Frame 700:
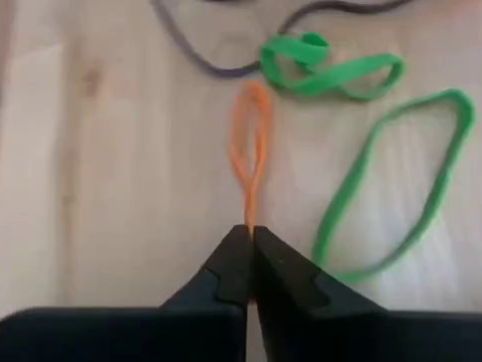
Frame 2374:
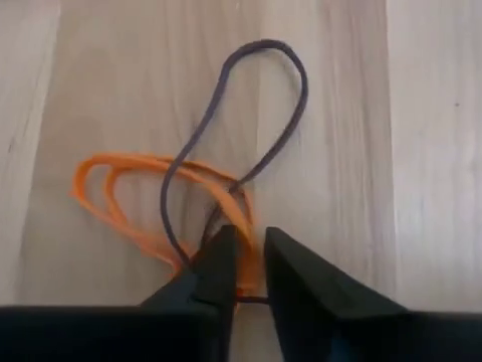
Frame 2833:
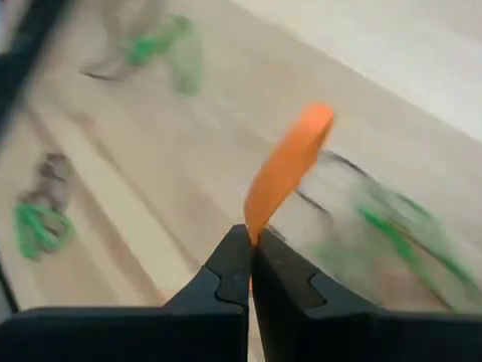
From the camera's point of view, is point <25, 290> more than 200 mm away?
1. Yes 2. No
1.

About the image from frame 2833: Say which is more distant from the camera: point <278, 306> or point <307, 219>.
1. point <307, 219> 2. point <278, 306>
1.

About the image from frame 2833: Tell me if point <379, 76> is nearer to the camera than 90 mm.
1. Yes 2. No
2.

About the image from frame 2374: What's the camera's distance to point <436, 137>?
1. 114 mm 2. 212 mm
1.

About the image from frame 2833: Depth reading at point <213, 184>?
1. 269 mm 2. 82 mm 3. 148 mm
1.

